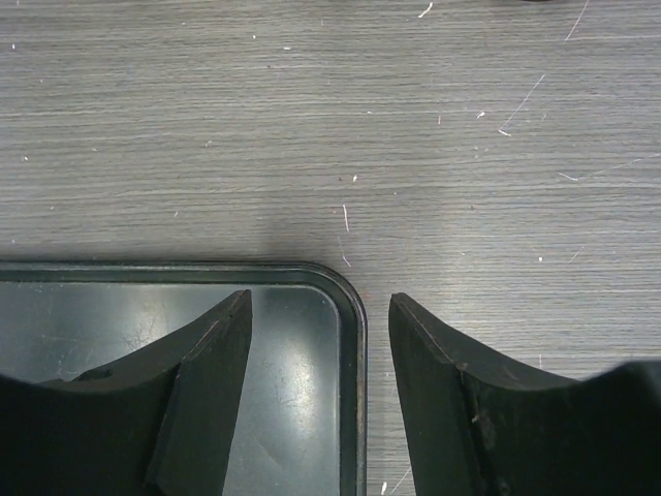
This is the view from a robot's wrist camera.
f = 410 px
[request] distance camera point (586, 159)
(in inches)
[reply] 9.7
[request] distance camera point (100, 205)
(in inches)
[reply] 10.0
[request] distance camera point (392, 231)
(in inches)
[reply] 9.8
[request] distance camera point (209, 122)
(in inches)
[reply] 9.9
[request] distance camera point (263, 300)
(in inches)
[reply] 9.9
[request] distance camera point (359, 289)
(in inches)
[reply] 9.9
